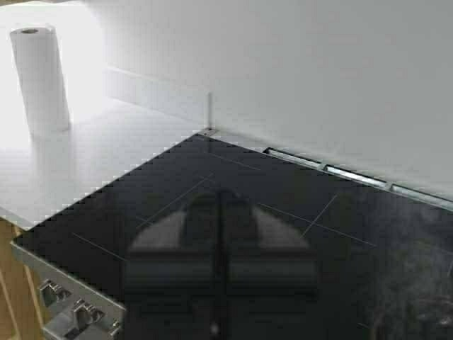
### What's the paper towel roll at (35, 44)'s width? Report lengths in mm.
101mm

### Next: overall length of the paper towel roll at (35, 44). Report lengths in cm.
26.3cm

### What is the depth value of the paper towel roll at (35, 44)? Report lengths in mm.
1122mm

